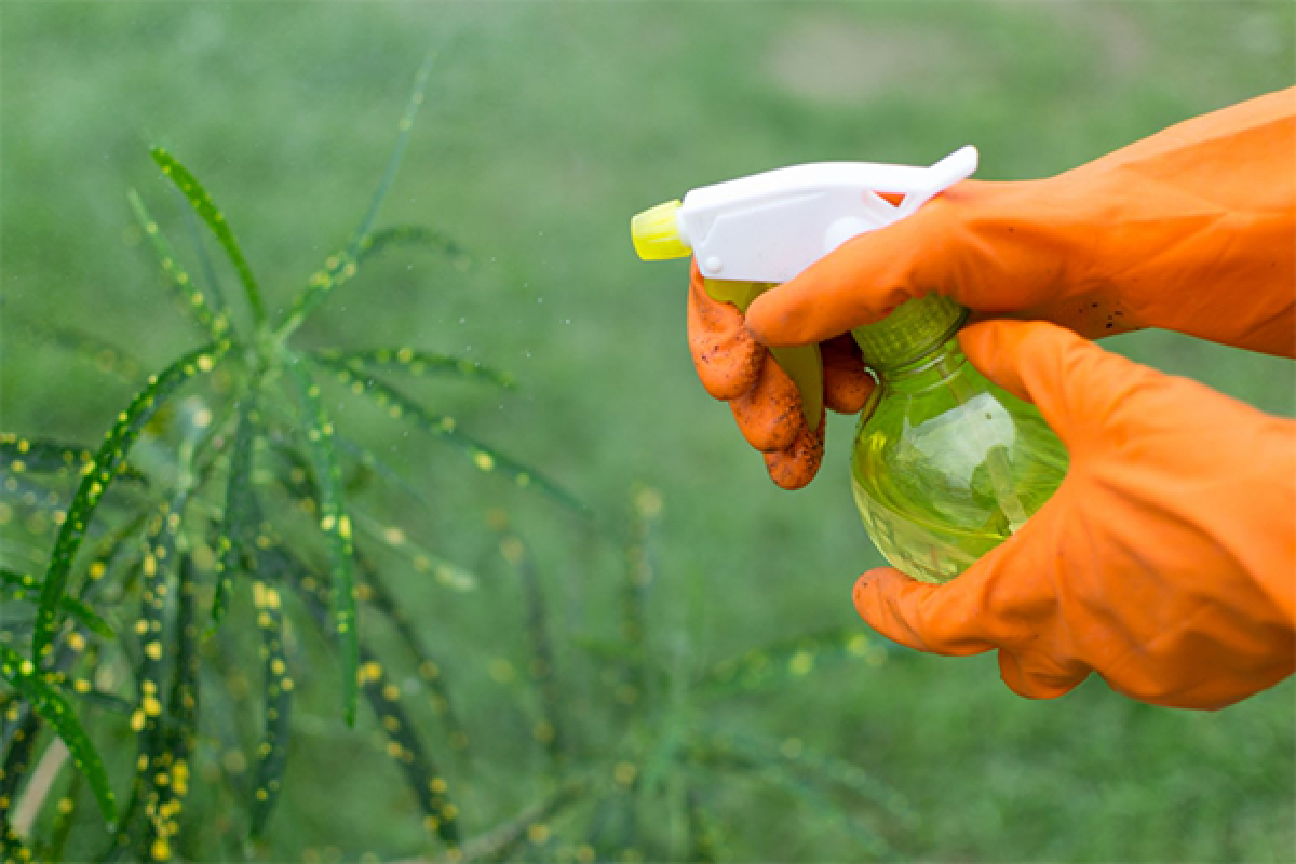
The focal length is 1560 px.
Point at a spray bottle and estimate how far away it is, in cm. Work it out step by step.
Position in the image: (925, 389)
Edge pixels: (748, 178), (1007, 536)
Size in pixels = √((1007 - 748)² + (536 - 178)²) = 442 px
Physical size ≈ 14.8 cm
Depth = focal length × physical size / size in pixels = 1560 × 14.8 / 442 = 52.2 cm
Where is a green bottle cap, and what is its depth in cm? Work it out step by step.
Position in the image: (910, 331)
Edge pixels: (862, 353), (962, 307)
Size in pixels = √((962 - 862)² + (353 - 307)²) = 110 px
Physical size ≈ 3.7 cm
Depth = focal length × physical size / size in pixels = 1560 × 3.7 / 110 = 52.5 cm
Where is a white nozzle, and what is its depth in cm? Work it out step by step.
Position in the image: (804, 212)
Edge pixels: (687, 245), (975, 167)
Size in pixels = √((975 - 687)² + (245 - 167)²) = 298 px
Physical size ≈ 9.7 cm
Depth = focal length × physical size / size in pixels = 1560 × 9.7 / 298 = 50.8 cm
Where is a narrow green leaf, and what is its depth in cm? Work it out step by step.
Position in the image: (331, 525)
Edge pixels: (305, 361), (353, 724)
Size in pixels = √((353 - 305)² + (724 - 361)²) = 366 px
Physical size ≈ 13.5 cm
Depth = focal length × physical size / size in pixels = 1560 × 13.5 / 366 = 57.5 cm
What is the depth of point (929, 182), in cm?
50.4
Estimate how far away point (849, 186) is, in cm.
50.3
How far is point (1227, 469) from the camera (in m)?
0.448
